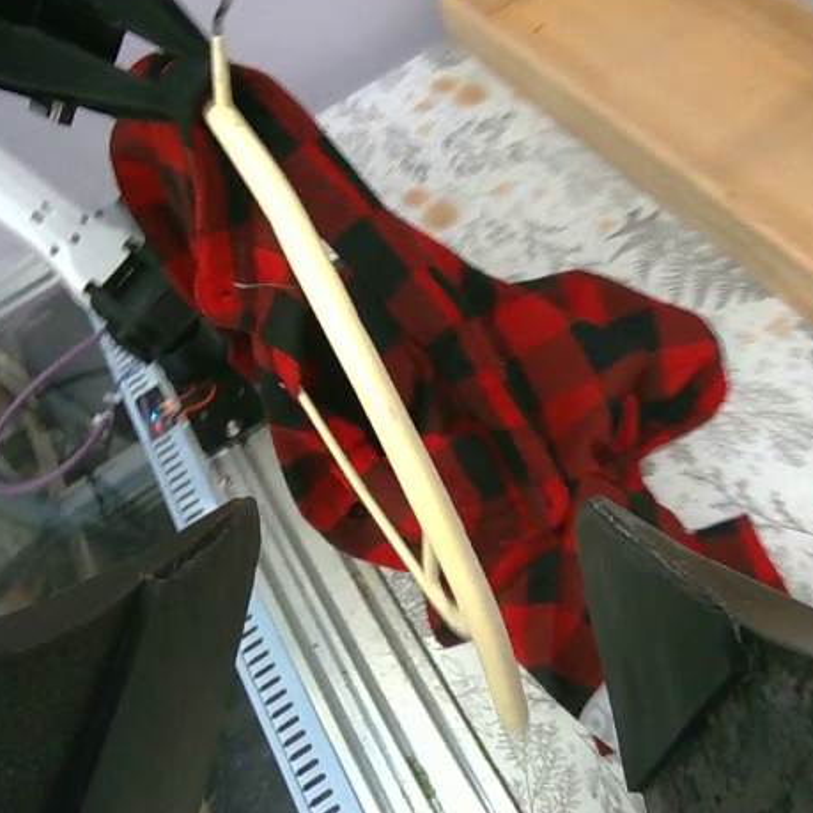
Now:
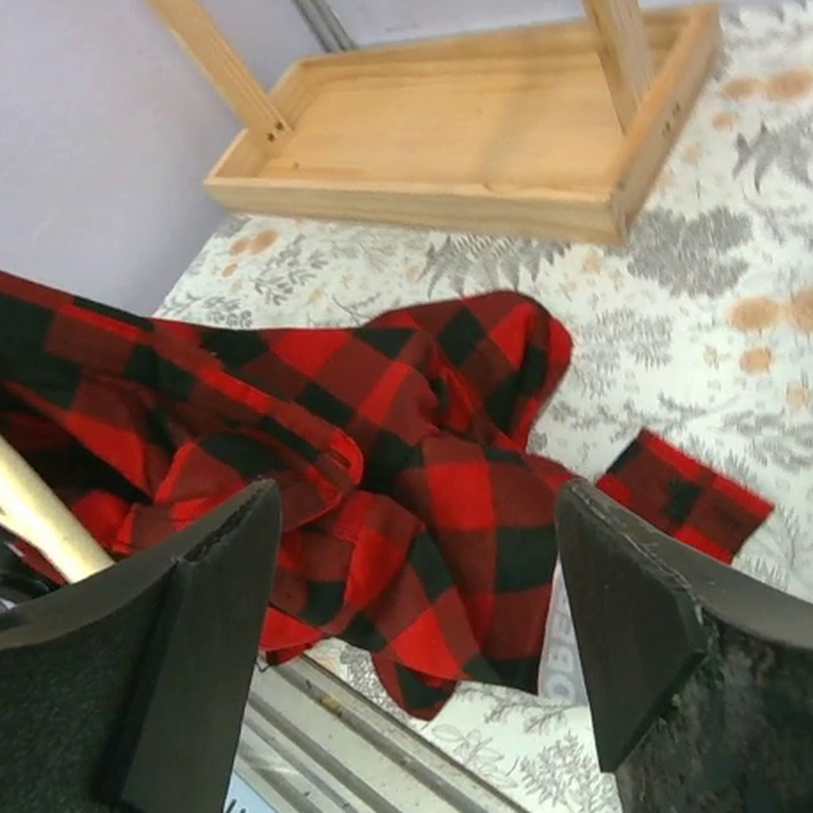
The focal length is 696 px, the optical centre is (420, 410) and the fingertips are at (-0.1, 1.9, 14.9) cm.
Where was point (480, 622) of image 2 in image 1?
[558, 640]
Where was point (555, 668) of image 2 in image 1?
[596, 703]
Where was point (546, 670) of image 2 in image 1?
[592, 702]
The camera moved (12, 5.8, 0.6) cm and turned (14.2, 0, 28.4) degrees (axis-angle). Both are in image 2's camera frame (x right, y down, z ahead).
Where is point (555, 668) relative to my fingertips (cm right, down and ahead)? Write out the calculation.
Same point in image 1: (596, 703)
Lens distortion: small
Corrected for the turn = (596, 703) rotated by (-14.2, 0, -28.4) degrees = (797, 783)
Disparity in x = 797 - 555 = 242 px
Pixels from centre = 797 - 420 = 377 px
Depth = (focal length * move right - pixels from centre * move ahead) / disparity = (696 * 12 - 377 * 0.6) / 242 = (8352 - 226.2) / 242 = 8125.8 / 242 = 33.6 cm
Right of the camera = (x - centre x) * depth / focal length = (555 - 420) * 33.6 / 696 = 6.5 cm
Down from the camera = (y - centre y) * depth / focal length = (668 - 410) * 33.6 / 696 = 12.5 cm
Offset = (right, down, depth) - fingertips = (6.5, 12.5, 33.6) - (-0.1, 1.9, 14.9) = (6.6, 10.6, 18.7) cm
Would closing now pinch that exact spot? no
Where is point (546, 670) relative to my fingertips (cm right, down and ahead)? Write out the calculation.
Same point in image 1: (592, 702)
Lens distortion: small
Corrected for the turn = (592, 702) rotated by (-14.2, 0, -28.4) degrees = (793, 784)
Disparity in x = 793 - 546 = 247 px
Pixels from centre = 793 - 420 = 373 px
Depth = (focal length * move right - pixels from centre * move ahead) / disparity = (696 * 12 - 373 * 0.6) / 247 = (8352 - 223.8) / 247 = 8128.2 / 247 = 32.9 cm
Right of the camera = (x - centre x) * depth / focal length = (546 - 420) * 32.9 / 696 = 6.0 cm
Down from the camera = (y - centre y) * depth / focal length = (670 - 410) * 32.9 / 696 = 12.3 cm
Offset = (right, down, depth) - fingertips = (6.0, 12.3, 32.9) - (-0.1, 1.9, 14.9) = (6.1, 10.4, 18.0) cm
Would closing now pinch that exact spot? no
